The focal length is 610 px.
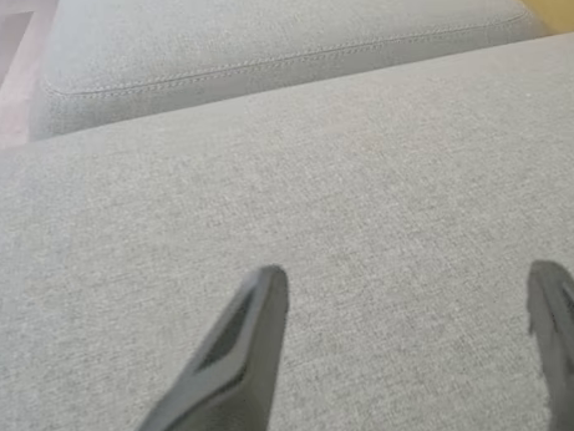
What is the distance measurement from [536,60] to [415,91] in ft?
0.328

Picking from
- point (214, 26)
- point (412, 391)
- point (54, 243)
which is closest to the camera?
point (412, 391)

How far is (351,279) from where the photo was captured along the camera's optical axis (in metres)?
0.239

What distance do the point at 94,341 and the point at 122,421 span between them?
0.132ft

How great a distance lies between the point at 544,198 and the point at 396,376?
0.116m

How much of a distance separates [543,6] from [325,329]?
644 mm

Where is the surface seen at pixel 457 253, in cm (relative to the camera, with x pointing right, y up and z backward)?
(6.8, -1.6, -24.0)

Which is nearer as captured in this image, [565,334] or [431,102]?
[565,334]

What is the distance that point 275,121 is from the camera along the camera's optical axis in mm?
379

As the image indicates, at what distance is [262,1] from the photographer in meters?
0.688

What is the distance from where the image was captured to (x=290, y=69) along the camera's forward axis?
0.617 m

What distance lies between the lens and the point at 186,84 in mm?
608

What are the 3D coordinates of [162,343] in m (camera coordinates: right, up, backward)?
(-0.043, -0.045, -0.230)

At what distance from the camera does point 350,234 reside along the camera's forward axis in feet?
0.857

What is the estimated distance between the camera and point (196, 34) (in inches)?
25.31

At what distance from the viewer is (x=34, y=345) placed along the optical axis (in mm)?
242

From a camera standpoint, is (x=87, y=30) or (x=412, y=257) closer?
(x=412, y=257)

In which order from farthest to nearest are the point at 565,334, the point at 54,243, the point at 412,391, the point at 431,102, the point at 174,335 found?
the point at 431,102 → the point at 54,243 → the point at 174,335 → the point at 412,391 → the point at 565,334

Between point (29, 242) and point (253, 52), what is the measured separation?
37.3 centimetres

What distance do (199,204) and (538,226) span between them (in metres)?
0.156

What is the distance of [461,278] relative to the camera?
229mm

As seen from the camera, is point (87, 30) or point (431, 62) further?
point (87, 30)

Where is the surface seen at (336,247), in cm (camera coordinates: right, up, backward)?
(2.1, -1.3, -25.6)
